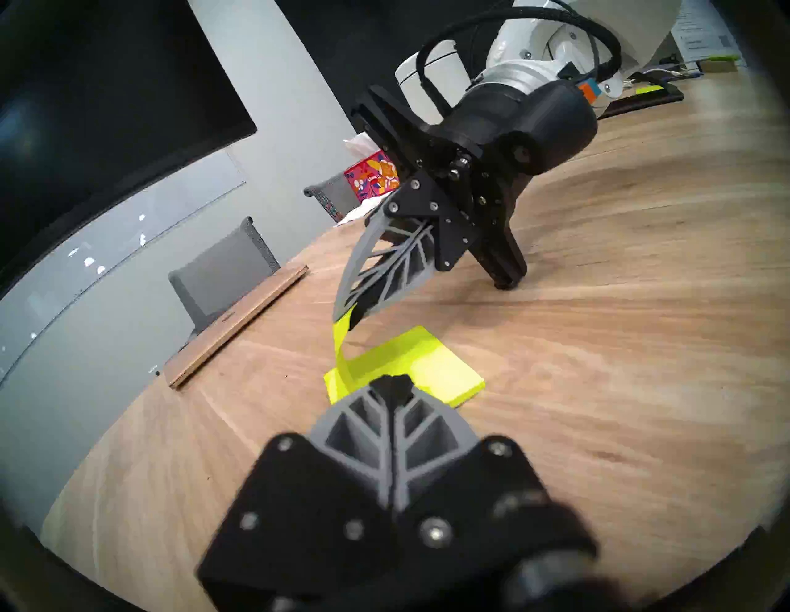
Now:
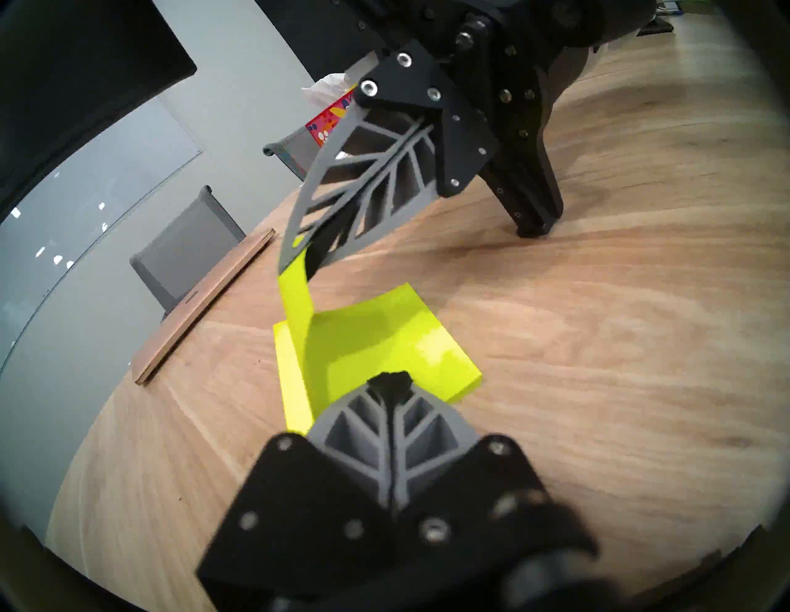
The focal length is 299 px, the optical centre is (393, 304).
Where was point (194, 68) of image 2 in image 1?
[255, 129]
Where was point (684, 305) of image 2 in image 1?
[592, 357]
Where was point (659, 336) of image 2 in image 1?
[567, 377]
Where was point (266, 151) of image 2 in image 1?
[306, 192]
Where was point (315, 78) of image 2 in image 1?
[356, 128]
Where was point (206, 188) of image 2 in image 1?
[248, 219]
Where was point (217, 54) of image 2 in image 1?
[267, 91]
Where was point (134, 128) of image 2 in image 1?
hidden
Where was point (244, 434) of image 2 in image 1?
[269, 430]
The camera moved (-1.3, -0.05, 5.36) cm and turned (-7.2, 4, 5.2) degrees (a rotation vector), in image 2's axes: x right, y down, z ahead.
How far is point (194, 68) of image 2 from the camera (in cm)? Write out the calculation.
Match in image 1: (255, 129)
Lens distortion: too large to triangulate
Estimated depth ≈ 24.8 cm
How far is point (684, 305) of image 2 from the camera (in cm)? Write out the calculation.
Match in image 1: (592, 357)
Lens distortion: too large to triangulate
Estimated depth ≈ 8.4 cm
